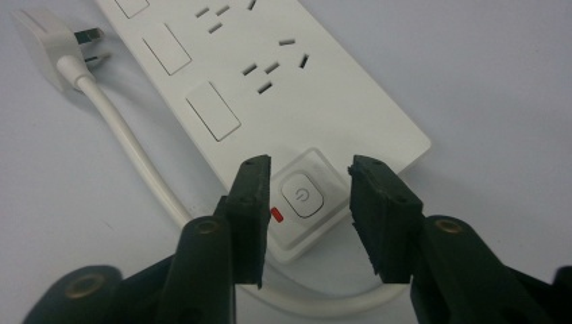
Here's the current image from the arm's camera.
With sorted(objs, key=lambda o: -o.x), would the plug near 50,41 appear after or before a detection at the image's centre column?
after
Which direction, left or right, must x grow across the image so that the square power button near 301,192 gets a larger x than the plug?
right
